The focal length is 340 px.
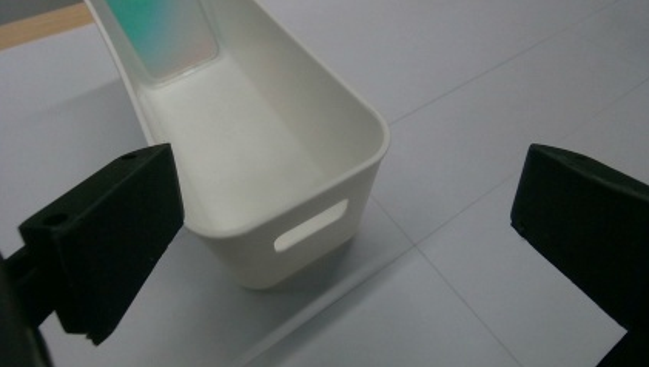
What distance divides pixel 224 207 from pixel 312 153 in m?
0.074

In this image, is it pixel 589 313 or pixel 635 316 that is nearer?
pixel 635 316

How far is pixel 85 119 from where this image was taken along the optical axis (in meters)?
0.284

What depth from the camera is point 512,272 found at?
21.1 centimetres

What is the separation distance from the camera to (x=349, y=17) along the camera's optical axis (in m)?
0.368

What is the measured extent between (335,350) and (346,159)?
4.31 inches

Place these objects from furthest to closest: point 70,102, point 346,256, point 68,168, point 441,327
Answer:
point 70,102 → point 68,168 → point 346,256 → point 441,327

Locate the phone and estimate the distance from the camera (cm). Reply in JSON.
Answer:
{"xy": [162, 34], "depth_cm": 30.1}

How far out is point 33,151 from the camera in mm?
264

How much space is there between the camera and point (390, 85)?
0.307 meters

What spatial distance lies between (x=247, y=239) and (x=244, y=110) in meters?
0.182

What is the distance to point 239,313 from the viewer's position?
197mm

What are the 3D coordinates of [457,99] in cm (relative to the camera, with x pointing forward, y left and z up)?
(29.7, -11.8, 7.5)

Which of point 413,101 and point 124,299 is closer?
point 124,299

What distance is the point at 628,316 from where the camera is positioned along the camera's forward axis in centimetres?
6.4

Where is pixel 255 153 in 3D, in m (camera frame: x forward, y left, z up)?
(0.262, 0.054, 0.024)

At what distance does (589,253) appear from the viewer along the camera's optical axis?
7.0 centimetres

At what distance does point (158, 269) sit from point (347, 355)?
128 millimetres
